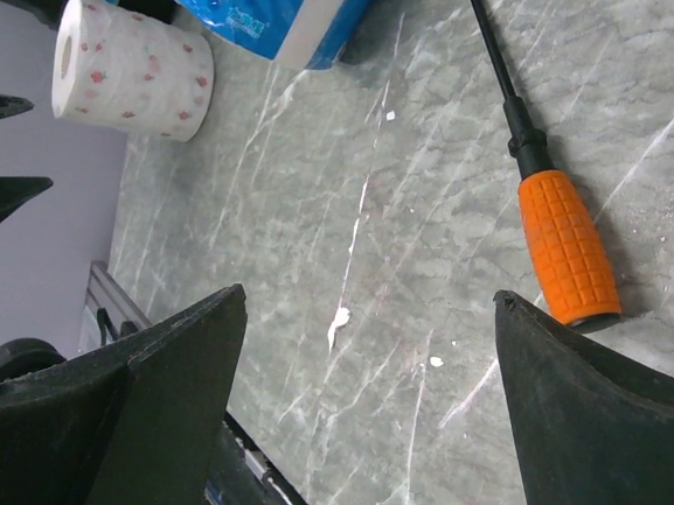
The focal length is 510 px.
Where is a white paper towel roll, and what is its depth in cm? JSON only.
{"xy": [131, 85], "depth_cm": 43.8}
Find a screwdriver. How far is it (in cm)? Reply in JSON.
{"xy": [571, 265], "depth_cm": 18.5}
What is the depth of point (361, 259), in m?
0.309
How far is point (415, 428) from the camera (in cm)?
26.8
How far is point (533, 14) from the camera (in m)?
0.234
